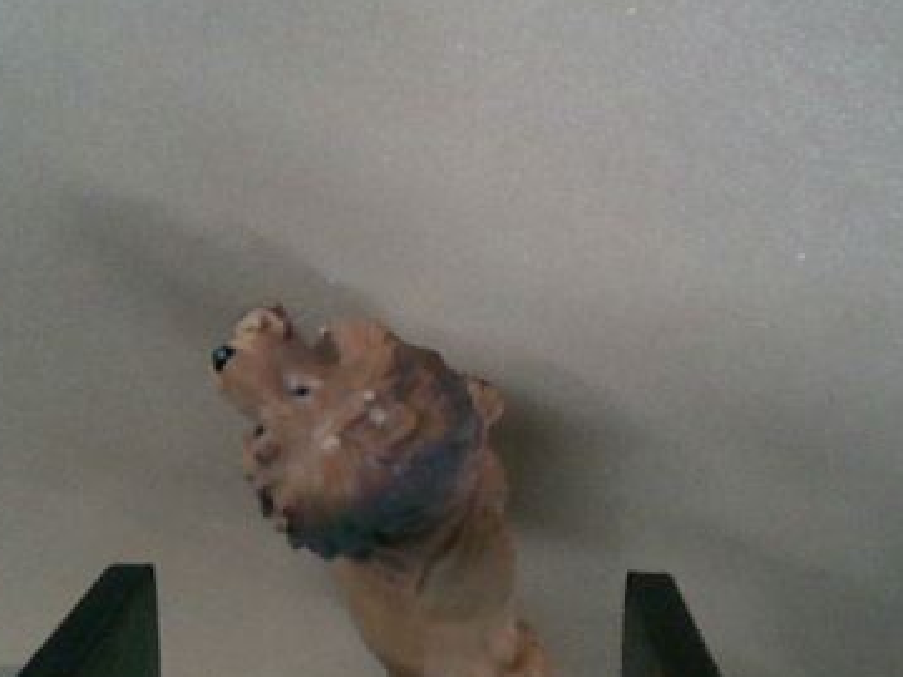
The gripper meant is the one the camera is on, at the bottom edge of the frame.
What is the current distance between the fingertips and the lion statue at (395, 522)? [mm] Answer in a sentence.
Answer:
From the fingertips, the distance to the lion statue at (395, 522) comes to 48 mm.
